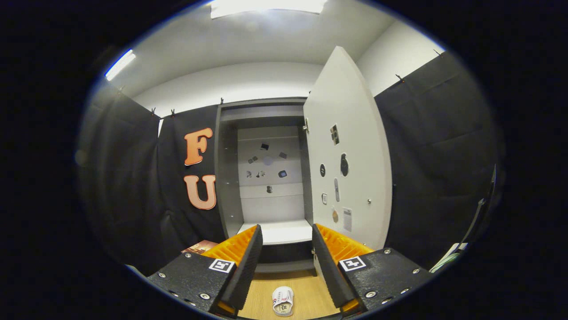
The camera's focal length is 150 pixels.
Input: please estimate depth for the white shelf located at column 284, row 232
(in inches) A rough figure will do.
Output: 23
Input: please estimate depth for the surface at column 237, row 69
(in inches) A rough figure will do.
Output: 45
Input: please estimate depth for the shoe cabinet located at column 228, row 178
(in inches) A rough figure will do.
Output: 22
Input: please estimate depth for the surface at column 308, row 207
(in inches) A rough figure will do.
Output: 27
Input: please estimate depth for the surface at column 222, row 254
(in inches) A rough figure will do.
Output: 3
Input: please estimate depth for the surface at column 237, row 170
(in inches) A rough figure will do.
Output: 29
